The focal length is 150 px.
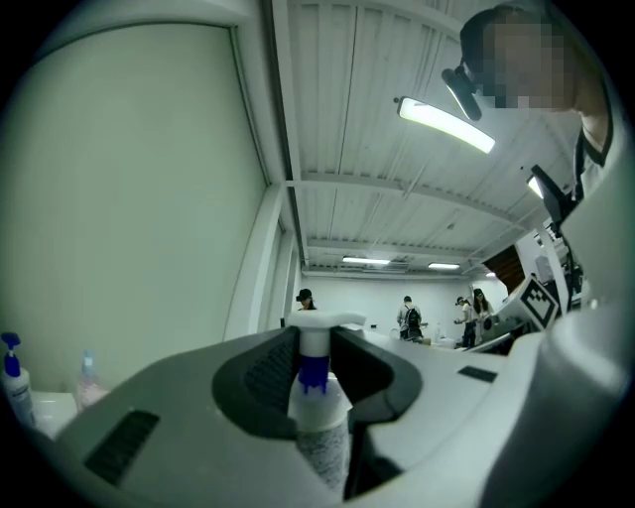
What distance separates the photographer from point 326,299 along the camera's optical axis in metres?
3.92

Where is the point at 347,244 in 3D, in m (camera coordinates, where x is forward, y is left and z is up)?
(3.225, -0.714, 0.222)

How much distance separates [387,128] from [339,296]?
3.69m

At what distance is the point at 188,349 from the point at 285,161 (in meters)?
1.94

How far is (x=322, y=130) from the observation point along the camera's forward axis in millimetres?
1313

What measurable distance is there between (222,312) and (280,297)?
1.15 metres

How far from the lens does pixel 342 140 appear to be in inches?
55.14

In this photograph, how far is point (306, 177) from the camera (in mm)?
1753

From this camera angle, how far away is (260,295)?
4.040ft

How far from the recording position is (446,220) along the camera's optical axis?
7.617ft

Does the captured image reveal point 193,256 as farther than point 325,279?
No

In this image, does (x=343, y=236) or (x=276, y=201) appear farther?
(x=343, y=236)

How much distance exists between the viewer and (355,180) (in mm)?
1741

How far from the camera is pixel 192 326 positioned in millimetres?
640

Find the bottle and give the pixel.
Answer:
(320,416)

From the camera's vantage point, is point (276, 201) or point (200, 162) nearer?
point (200, 162)

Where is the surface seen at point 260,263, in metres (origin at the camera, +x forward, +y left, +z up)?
(1.219, 0.462, -0.074)

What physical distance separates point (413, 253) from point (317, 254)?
7.532 feet
